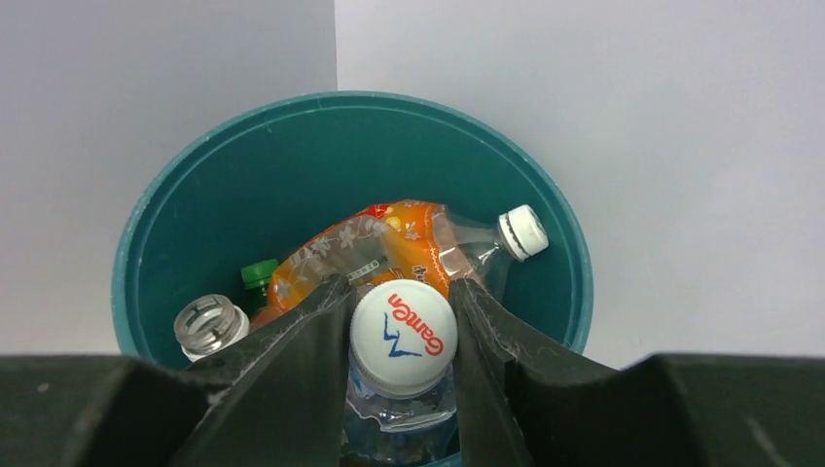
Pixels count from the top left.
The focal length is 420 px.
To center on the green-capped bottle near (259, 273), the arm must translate left.
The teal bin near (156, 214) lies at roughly 222mm from the camera.
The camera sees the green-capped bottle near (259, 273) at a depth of 296mm.
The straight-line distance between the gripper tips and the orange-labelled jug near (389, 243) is 122mm.
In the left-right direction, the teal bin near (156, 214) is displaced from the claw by 131mm left.
